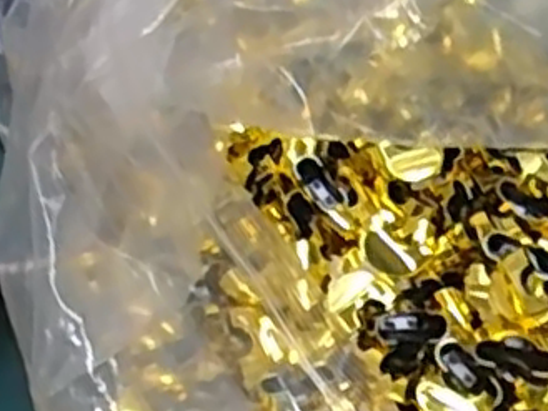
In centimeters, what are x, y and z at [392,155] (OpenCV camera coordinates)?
(5.0, -2.2, 40.7)

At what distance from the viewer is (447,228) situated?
0.40 m

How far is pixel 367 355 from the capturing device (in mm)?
367

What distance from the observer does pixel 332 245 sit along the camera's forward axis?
396mm

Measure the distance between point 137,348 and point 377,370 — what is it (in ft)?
0.33

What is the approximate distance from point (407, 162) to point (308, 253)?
0.06 metres

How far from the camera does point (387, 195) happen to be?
1.326 feet

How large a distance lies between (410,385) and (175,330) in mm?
95

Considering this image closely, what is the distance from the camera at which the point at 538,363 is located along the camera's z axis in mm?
365

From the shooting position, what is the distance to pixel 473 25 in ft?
1.56

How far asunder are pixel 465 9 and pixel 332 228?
0.501 ft

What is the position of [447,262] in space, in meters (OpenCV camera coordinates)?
(0.070, 0.023, 0.396)

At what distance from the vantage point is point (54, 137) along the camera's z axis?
31.4 centimetres

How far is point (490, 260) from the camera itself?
1.285 ft

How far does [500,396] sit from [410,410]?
35 millimetres

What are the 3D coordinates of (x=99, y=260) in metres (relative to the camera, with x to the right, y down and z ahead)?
(-0.077, 0.024, 0.414)

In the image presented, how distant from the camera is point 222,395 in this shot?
37.6 centimetres
